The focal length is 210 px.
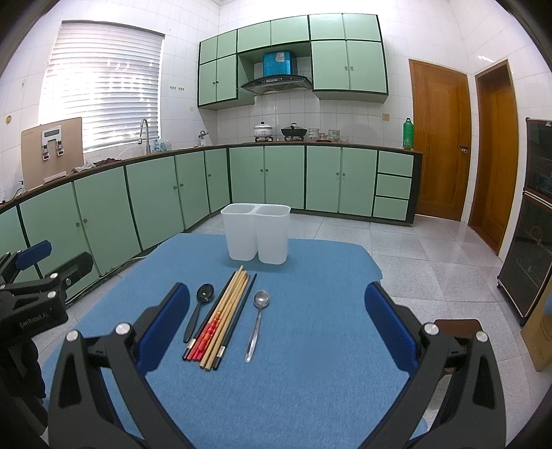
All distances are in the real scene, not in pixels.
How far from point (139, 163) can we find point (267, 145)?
1.344m

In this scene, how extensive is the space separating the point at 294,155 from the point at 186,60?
1946 mm

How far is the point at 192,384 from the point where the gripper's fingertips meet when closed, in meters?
0.218

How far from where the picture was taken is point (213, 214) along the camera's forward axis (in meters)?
2.355

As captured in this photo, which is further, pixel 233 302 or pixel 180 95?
pixel 180 95

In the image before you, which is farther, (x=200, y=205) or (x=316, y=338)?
(x=200, y=205)

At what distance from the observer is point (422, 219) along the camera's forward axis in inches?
83.67

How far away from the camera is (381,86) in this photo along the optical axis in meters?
1.585

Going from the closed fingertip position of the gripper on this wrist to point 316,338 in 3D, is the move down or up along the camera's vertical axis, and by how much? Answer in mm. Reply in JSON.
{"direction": "down", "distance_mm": 134}

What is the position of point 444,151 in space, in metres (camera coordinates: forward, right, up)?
(1.893, 2.055, 0.925)

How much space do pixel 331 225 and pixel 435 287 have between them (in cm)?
117.2

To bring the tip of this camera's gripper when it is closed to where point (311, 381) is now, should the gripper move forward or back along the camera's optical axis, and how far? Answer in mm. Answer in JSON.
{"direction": "forward", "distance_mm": 88}

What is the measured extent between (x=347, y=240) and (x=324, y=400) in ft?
5.303

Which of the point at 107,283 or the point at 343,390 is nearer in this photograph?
the point at 343,390

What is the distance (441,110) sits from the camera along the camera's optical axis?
1709mm

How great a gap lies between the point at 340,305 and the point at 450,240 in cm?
205.5

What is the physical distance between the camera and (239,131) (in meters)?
2.756

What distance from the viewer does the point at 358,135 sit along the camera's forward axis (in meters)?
2.253

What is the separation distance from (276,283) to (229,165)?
7.377ft

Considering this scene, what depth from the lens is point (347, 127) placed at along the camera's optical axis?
89.05 inches

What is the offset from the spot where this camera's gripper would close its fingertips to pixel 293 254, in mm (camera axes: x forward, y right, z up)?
(401, 39, -33)

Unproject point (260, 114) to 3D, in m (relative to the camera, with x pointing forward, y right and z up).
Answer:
(2.571, -0.230, 1.499)

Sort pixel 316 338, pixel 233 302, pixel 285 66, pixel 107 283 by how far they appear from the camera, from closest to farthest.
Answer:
pixel 316 338
pixel 233 302
pixel 107 283
pixel 285 66

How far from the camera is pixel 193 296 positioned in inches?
14.81

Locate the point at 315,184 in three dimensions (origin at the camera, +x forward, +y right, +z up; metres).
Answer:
(2.160, 0.393, 0.431)

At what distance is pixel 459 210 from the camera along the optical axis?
6.712 feet

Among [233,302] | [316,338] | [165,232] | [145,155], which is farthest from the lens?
[165,232]
